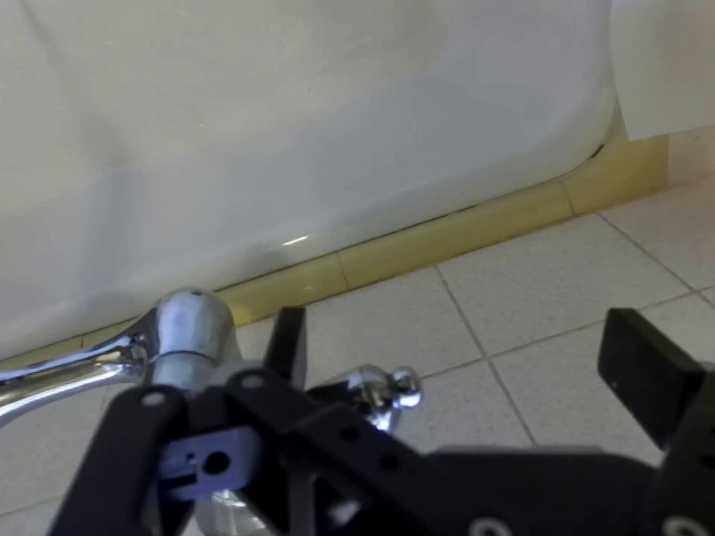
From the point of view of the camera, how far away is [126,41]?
16.32 inches

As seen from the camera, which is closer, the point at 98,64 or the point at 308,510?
the point at 308,510

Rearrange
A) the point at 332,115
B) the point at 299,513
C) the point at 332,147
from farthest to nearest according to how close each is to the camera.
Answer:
the point at 332,115, the point at 332,147, the point at 299,513

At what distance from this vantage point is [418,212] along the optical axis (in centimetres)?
36.6

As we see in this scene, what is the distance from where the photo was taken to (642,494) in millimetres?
79

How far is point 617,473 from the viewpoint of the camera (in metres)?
0.091

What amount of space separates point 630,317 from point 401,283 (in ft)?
0.674

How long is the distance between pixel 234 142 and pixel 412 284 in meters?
0.208

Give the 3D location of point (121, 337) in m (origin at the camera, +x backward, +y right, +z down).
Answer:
(-0.196, -0.085, 0.025)

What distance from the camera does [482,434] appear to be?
243mm

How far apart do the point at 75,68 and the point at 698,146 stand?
1.454ft

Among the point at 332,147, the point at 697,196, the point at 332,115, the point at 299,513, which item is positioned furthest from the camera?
the point at 332,115

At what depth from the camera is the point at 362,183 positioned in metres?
0.383

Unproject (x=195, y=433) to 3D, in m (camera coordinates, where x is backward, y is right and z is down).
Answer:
(-0.109, -0.033, 0.033)

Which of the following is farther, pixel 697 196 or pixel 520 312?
pixel 697 196

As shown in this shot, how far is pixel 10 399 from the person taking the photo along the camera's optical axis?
19.3cm

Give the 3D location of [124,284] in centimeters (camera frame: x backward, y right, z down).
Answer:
(-36.7, -15.7, 1.1)

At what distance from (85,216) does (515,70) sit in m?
0.344

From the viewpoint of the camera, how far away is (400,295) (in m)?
0.337

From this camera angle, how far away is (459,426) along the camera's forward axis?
9.82 inches

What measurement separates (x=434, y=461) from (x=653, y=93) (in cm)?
28.4

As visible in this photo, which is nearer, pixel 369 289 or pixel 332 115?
pixel 369 289

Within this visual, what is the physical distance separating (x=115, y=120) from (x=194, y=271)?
166 mm
